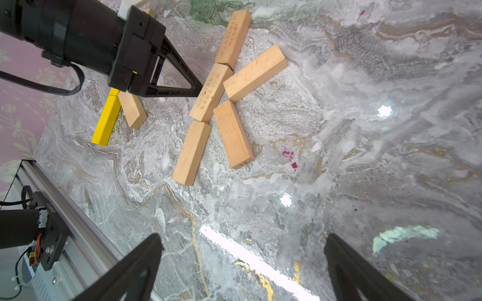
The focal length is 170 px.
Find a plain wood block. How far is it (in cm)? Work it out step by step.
Pixel: (213, 88)
Edges: (198, 120), (225, 65)
Apparent size = √((225 − 198)² + (120 − 65)²) = 61 px
Physical size ≈ 7.5 cm
Distance from the camera = focal length × physical size / apparent size = 170 × 7.5 / 61 = 20.9 cm
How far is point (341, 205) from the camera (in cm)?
14.3
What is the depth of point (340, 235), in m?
0.139
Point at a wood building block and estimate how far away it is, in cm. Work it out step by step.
Pixel: (270, 63)
Edges: (227, 94), (282, 54)
Apparent size = √((282 − 227)² + (94 − 54)²) = 68 px
Physical size ≈ 7.4 cm
Distance from the camera = focal length × physical size / apparent size = 170 × 7.4 / 68 = 18.5 cm
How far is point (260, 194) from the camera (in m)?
0.175
